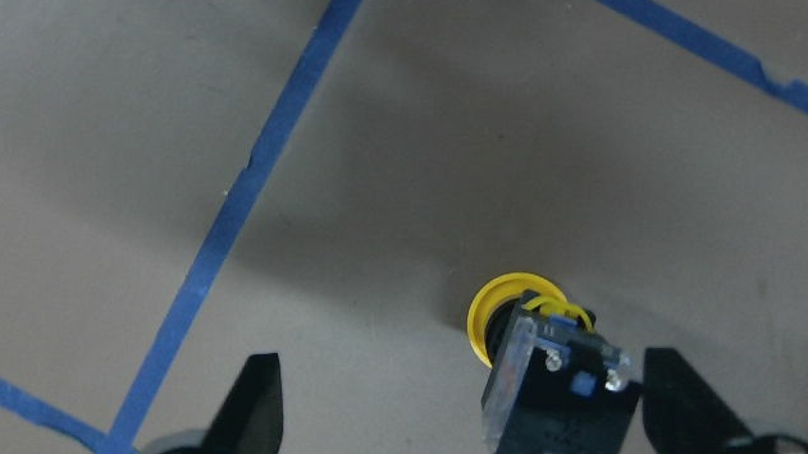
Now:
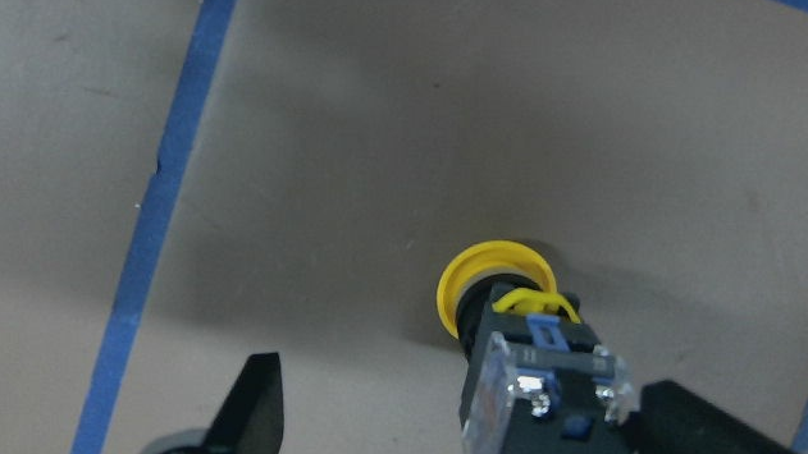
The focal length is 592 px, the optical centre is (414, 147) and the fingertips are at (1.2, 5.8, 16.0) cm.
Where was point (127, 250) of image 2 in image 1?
[209, 229]
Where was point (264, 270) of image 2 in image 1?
[324, 268]
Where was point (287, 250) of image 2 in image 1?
[347, 254]
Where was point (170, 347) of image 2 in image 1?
[232, 317]
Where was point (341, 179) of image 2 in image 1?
[404, 202]
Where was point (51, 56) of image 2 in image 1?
[178, 51]
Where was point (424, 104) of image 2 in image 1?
[488, 150]
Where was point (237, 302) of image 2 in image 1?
[296, 291]
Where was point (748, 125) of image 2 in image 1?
[770, 221]
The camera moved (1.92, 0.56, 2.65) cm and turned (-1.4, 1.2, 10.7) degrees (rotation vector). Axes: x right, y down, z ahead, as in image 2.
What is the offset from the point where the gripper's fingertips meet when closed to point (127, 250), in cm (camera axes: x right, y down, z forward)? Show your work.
Match in image 1: (209, 229)
Lens distortion: small
With the camera's turn undone = (209, 229) rotated by (1.4, -1.2, -10.7) degrees = (213, 253)
Shift in x = 213 - 127 = 86 px
Pixels from centre = 213 - 414 = -201 px
Depth = (focal length · move right - pixels from centre · move ahead) / shift = (592 · 1.92 - (-201) · 2.65) / 86 = (1136.64 - (-532.65)) / 86 = 1669.29 / 86 = 19.4 cm
Right of the camera = (x - centre x) · depth / focal length = (127 - 414) · 19.4 / 592 = -9.4 cm
Down from the camera = (y - centre y) · depth / focal length = (250 - 147) · 19.4 / 592 = 3.4 cm
Offset = (right, down, depth) - fingertips = (-9.4, 3.4, 19.4) - (1.2, 5.8, 16.0) = (-10.6, -2.4, 3.4) cm
Is that point where the fingertips would close? no
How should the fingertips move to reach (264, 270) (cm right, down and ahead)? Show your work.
Match in image 1: (324, 268)
Lens distortion: small
With the camera's turn undone = (324, 268) rotated by (1.4, -1.2, -10.7) degrees = (335, 269)
Shift in x = 335 - 264 = 71 px
Pixels from centre = 335 - 414 = -79 px
Depth = (focal length · move right - pixels from centre · move ahead) / shift = (592 · 1.92 - (-79) · 2.65) / 71 = (1136.64 - (-209.35)) / 71 = 1345.99 / 71 = 19.0 cm
Right of the camera = (x - centre x) · depth / focal length = (264 - 414) · 19.0 / 592 = -4.8 cm
Down from the camera = (y - centre y) · depth / focal length = (270 - 147) · 19.0 / 592 = 3.9 cm
Offset = (right, down, depth) - fingertips = (-4.8, 3.9, 19.0) - (1.2, 5.8, 16.0) = (-6.0, -1.9, 3.0) cm
Is that point where the fingertips would close? no
